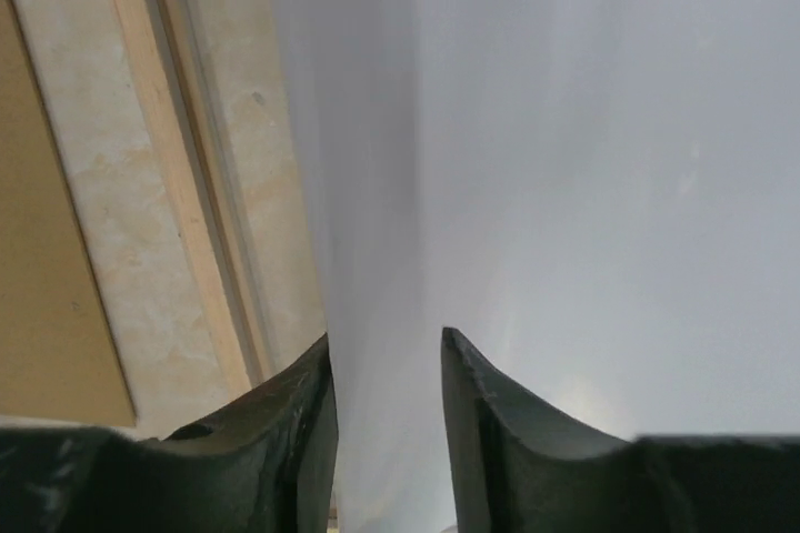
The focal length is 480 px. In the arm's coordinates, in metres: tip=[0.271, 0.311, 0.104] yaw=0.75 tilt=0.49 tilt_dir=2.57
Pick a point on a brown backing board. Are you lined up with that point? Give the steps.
Brown backing board: pixel (23, 347)
Going straight down, the gripper lands at: (418, 248)
Gap right in the picture ≈ -0.233 m
Gap up in the picture ≈ -0.077 m
Picture right, in the arm's axes = (cos(yaw), sin(yaw)) = (cos(0.75), sin(0.75)) = (0.732, 0.682)
Picture up, in the arm's axes = (-sin(yaw), cos(yaw)) = (-0.682, 0.732)
Move = gap right × picture right + gap up × picture up = -0.233 × (0.732, 0.682) + (-0.077) × (-0.682, 0.732) = (-0.118, -0.215) m
Target = tip + move = (0.271, 0.311) + (-0.118, -0.215) = (0.153, 0.096) m
Distance to move = √((-0.118)² + (-0.215)²) = 0.245 m
Lined up (within 0.02 m)? 0.245 ≥ 0.02, so no
